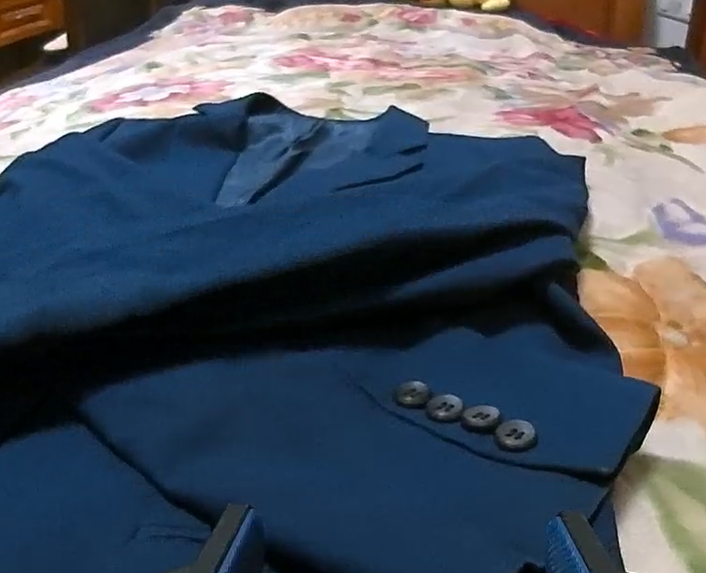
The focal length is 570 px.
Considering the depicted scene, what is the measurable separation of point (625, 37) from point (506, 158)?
1.594 metres

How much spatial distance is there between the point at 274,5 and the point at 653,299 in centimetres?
162.4

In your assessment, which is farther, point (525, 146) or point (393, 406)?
point (525, 146)

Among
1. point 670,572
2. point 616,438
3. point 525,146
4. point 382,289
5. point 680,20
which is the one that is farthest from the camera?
point 680,20

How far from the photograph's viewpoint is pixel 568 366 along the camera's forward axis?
0.673 feet

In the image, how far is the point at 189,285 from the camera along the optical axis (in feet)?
0.709

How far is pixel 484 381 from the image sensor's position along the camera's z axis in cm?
20.8

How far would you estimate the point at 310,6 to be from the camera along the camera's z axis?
1.514 meters

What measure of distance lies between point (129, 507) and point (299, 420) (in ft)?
0.207

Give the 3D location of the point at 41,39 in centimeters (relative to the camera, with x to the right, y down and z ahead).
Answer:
(-107.0, -87.9, 163.1)

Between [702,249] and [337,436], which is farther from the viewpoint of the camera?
[702,249]

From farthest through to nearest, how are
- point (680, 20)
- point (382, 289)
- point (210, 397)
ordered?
point (680, 20)
point (382, 289)
point (210, 397)

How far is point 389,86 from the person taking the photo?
73.2 centimetres

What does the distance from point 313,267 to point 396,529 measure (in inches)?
4.87

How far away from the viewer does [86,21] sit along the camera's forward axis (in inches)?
49.78

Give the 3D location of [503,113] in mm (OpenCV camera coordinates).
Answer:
(171, -207, 636)

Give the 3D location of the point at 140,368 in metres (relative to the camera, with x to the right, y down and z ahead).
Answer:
(-0.079, 0.028, 0.201)

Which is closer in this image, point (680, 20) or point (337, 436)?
point (337, 436)

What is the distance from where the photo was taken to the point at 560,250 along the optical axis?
0.855 ft

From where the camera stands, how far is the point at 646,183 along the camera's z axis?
454 millimetres

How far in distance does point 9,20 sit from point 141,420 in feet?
6.144

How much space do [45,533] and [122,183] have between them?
0.283m

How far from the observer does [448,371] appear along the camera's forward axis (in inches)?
8.57
